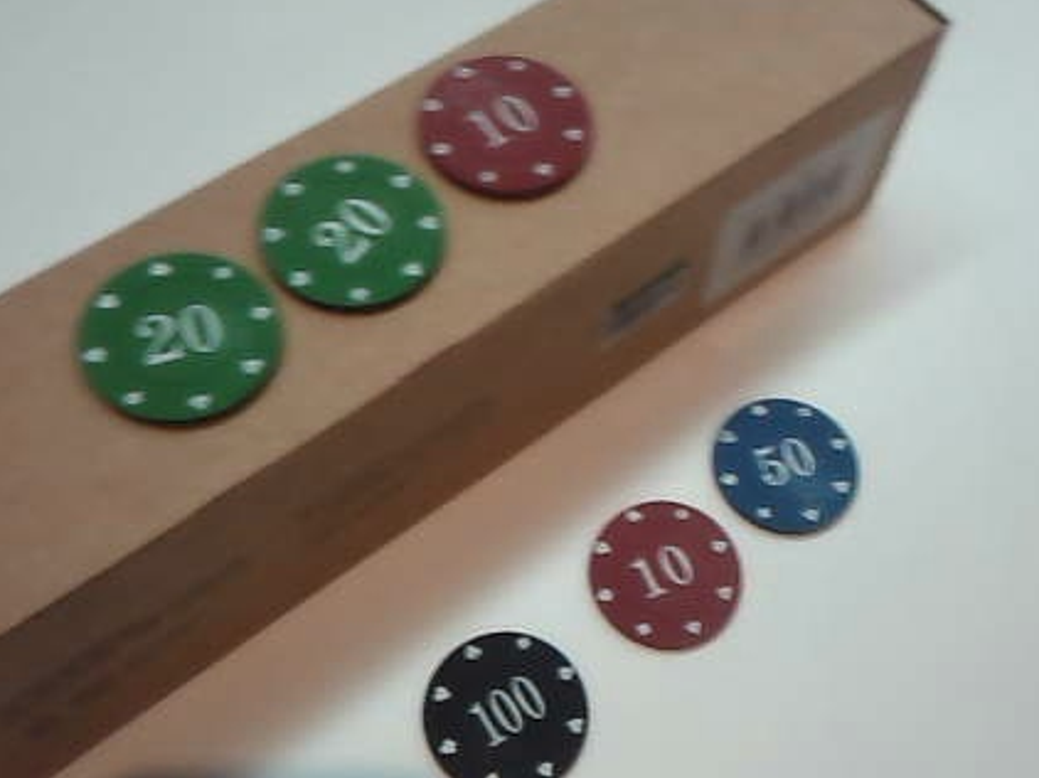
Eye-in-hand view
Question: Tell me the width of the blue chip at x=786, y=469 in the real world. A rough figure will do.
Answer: Approx. 0.04 m

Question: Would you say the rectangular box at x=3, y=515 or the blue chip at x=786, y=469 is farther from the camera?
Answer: The blue chip

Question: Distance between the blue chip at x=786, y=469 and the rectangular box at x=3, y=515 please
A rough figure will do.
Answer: Approx. 0.18 m

